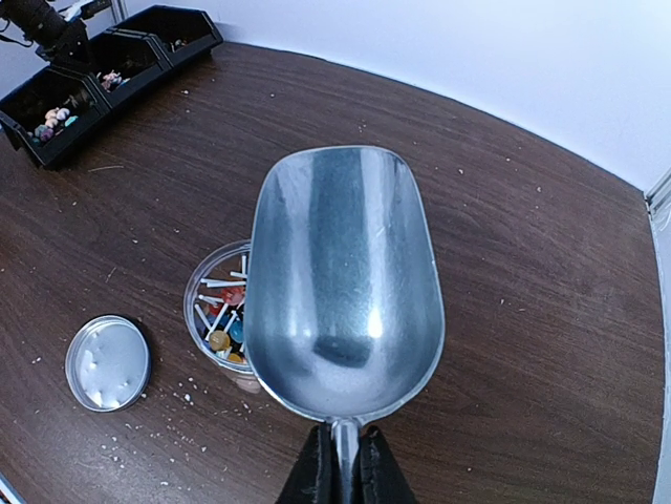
[request] What distance is the empty metal scoop at (341, 272) from the camera at? Write numbers in words.
[reply] Twelve centimetres.
